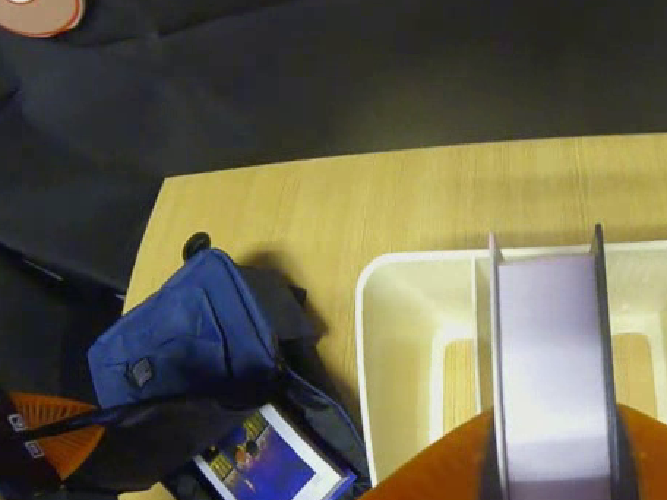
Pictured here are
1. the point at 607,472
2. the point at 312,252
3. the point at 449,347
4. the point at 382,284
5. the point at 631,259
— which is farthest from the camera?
the point at 312,252

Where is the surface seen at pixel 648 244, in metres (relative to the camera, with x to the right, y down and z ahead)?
(0.203, -0.002, 0.258)

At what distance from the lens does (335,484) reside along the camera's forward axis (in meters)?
0.398

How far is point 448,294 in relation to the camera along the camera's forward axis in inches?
14.99

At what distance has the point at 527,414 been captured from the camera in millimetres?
112

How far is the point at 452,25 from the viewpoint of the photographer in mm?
339

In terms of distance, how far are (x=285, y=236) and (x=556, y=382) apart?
55.0cm

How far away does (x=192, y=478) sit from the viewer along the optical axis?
1.620 feet

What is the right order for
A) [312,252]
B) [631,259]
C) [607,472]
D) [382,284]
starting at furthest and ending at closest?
[312,252] > [382,284] > [631,259] > [607,472]

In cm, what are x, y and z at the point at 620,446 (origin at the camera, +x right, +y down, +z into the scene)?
(6.9, 6.2, 9.8)

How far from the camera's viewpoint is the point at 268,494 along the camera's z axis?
0.428 meters

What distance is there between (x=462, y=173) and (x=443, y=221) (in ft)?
0.259

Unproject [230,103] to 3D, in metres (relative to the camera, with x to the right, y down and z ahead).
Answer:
(-0.130, -0.179, 0.513)

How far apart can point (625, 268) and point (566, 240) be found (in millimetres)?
196

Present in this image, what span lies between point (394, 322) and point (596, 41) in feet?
1.063

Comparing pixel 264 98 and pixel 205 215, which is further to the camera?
pixel 205 215

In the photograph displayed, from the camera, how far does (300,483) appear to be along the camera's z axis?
41.6cm

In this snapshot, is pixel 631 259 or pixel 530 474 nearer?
pixel 530 474

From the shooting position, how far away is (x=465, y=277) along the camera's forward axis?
0.340m

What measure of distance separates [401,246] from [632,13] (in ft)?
1.257

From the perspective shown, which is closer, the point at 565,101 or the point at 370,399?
the point at 370,399

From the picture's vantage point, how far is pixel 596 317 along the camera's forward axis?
11.2 centimetres

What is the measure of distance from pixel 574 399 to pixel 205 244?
2.142 feet
